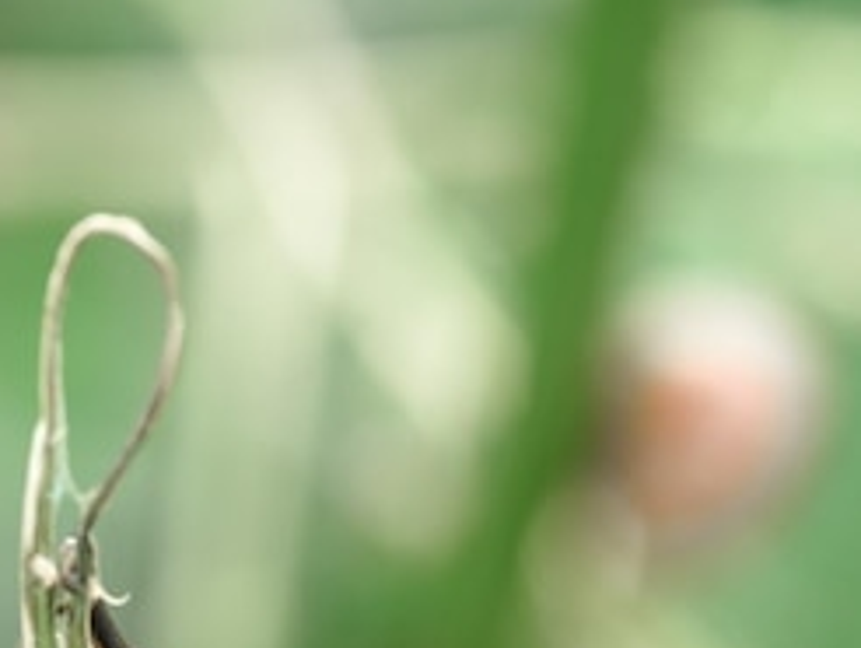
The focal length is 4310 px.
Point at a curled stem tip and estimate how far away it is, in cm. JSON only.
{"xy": [54, 355], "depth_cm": 16.3}
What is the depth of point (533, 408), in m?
0.27
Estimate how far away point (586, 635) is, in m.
0.29
